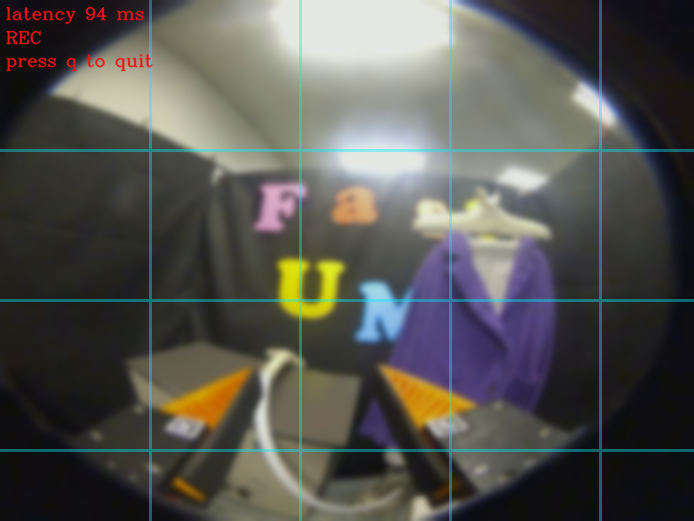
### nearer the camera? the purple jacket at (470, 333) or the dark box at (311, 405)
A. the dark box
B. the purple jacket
A

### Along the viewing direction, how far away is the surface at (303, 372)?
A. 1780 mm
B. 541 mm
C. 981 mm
B

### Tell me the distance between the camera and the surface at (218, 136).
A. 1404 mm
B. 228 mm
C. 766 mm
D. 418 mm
A

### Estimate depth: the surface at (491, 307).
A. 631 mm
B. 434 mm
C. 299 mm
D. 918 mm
B

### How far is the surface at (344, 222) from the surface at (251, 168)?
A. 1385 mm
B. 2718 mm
A

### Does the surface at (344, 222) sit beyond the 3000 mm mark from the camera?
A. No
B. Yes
A

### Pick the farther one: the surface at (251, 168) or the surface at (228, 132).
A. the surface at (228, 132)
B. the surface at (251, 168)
B

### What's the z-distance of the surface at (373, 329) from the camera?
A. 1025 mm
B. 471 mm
A

